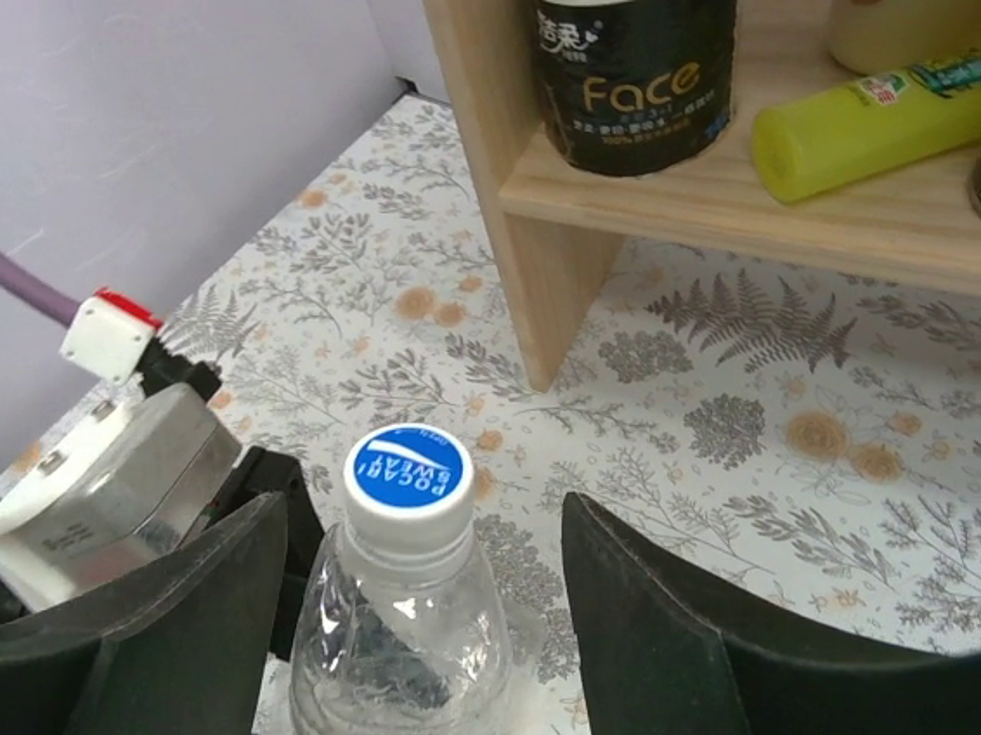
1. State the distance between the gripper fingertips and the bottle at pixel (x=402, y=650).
2in
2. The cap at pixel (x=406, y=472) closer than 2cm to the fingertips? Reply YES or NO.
YES
